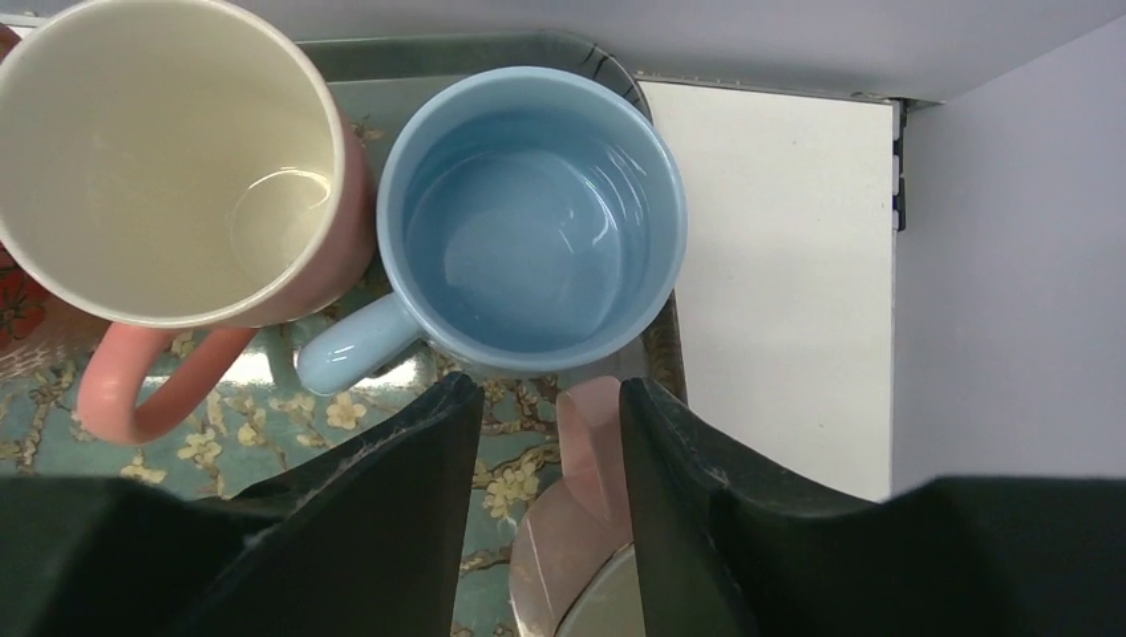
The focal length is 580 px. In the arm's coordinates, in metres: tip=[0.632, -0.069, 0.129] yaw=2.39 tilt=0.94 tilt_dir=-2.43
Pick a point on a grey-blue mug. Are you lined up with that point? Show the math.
Grey-blue mug: at (533, 215)
Where the gripper would land if lowered straight down: (541, 382)
Gap right in the image ≈ 0.005 m
Gap up in the image ≈ 0.068 m
Image right, in the arm's axes = (cos(yaw), sin(yaw)) = (cos(2.39), sin(2.39)) = (-0.731, 0.683)
Image up, in the arm's axes = (-sin(yaw), cos(yaw)) = (-0.683, -0.731)
Move = gap right × image right + gap up × image up = 0.005 × (-0.731, 0.683) + 0.068 × (-0.683, -0.731) = (-0.050, -0.046) m
New position = tip + move = (0.632, -0.069) + (-0.050, -0.046) = (0.582, -0.115) m
Length of the move = √((-0.050)² + (-0.046)²) = 0.068 m
Lined up (within 0.02 m)? 0.068 ≥ 0.02, so no
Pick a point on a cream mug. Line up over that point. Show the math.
Cream mug: at (185, 179)
Where the gripper would land if lowered straight down: (541, 382)
Gap right in the image ≈ -0.114 m
Gap up in the image ≈ 0.063 m
Image right, in the arm's axes = (cos(yaw), sin(yaw)) = (cos(2.39), sin(2.39)) = (-0.731, 0.683)
Image up, in the arm's axes = (-sin(yaw), cos(yaw)) = (-0.683, -0.731)
Move = gap right × image right + gap up × image up = -0.114 × (-0.731, 0.683) + 0.063 × (-0.683, -0.731) = (0.040, -0.124) m
New position = tip + move = (0.632, -0.069) + (0.040, -0.124) = (0.672, -0.193) m
Length of the move = √(0.040² + (-0.124)²) = 0.130 m
Lined up to begin with (within 0.02 m)? 0.130 ≥ 0.02, so no
